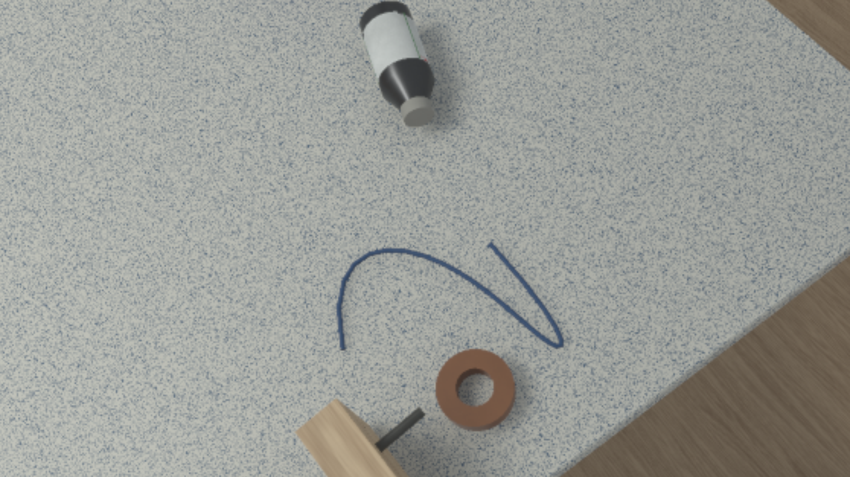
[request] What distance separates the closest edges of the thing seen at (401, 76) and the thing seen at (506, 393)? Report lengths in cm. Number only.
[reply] 23.1
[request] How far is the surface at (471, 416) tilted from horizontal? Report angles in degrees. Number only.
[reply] 1
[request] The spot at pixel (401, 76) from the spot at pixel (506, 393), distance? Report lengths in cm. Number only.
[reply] 31.2
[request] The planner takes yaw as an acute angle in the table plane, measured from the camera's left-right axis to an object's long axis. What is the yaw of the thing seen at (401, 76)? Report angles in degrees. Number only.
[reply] 74
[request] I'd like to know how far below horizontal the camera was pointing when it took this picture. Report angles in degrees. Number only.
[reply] 64
